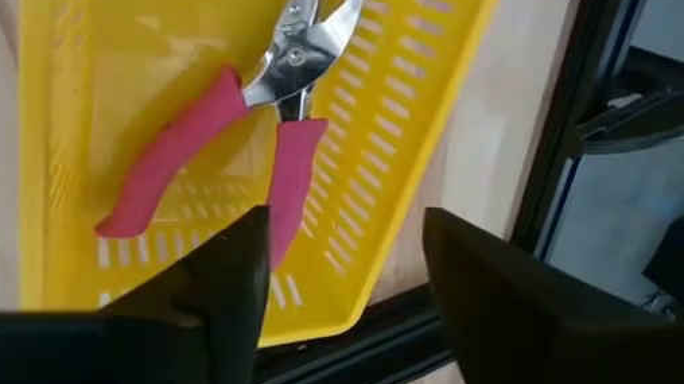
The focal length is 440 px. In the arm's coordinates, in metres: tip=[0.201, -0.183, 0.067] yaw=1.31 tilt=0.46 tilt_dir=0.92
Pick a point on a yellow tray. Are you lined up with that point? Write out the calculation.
Yellow tray: at (416, 108)
Spot straight below the gripper: (287, 147)
Gap right in the picture ≈ 0.042 m
Gap up in the picture ≈ 0.010 m
Picture right, in the arm's axes = (cos(yaw), sin(yaw)) = (cos(1.31), sin(1.31)) = (0.258, 0.966)
Picture up, in the arm's axes = (-sin(yaw), cos(yaw)) = (-0.966, 0.258)
Move = gap right × picture right + gap up × picture up = 0.042 × (0.258, 0.966) + 0.010 × (-0.966, 0.258) = (0.001, 0.043) m
Goal = tip + move = (0.201, -0.183) + (0.001, 0.043) = (0.202, -0.140) m
Distance to move = √(0.001² + 0.043²) = 0.043 m
Lined up (within 0.02 m)? 0.043 ≥ 0.02, so no
